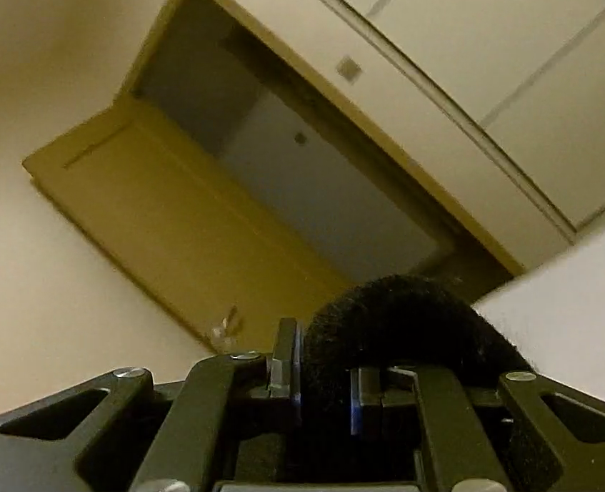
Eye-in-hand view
Query: Which is more close to camera, the surface at x=283, y=139 or the surface at x=117, y=183?
Result: surface at x=117, y=183
Query: What distance separates the surface at x=361, y=166 from the surface at x=447, y=233 (feet)? Just the number.
Result: 2.2
Query: how far is the surface at x=117, y=183 from the surface at x=169, y=248 in real life
[feet] Just the number.
Result: 1.2
